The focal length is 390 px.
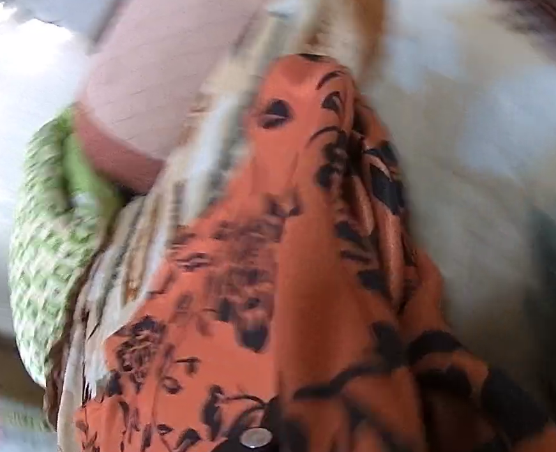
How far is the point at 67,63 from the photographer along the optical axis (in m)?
0.750

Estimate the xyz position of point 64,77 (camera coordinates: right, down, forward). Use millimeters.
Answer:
(-510, -344, 770)

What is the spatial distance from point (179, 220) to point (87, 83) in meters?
0.426

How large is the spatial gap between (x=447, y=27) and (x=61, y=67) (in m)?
0.875

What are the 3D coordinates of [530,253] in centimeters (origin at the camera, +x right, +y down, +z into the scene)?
(6.9, 0.7, 9.3)

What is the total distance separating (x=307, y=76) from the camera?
0.179 meters

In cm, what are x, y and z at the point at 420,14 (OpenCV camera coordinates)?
(7.5, -12.3, 19.0)

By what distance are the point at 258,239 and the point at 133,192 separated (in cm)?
53.6

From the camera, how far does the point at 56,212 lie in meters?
0.597

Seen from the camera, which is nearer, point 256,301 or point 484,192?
point 484,192

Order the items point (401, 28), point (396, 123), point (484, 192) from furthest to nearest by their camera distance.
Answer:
point (401, 28), point (396, 123), point (484, 192)

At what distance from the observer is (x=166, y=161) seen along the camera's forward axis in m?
0.609

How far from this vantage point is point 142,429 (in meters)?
0.219

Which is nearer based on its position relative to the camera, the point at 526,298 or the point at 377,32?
the point at 526,298

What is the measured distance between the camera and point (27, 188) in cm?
69.1

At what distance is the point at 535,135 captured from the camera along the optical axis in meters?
0.102

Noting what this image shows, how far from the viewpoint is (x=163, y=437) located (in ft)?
0.635

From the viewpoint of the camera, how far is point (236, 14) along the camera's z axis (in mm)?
487

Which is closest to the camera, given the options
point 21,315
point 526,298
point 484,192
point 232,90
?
point 526,298

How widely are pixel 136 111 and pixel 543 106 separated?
57.3cm

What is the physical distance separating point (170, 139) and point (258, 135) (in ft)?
1.365

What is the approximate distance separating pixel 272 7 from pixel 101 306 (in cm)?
51.9

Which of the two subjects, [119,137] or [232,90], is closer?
[232,90]
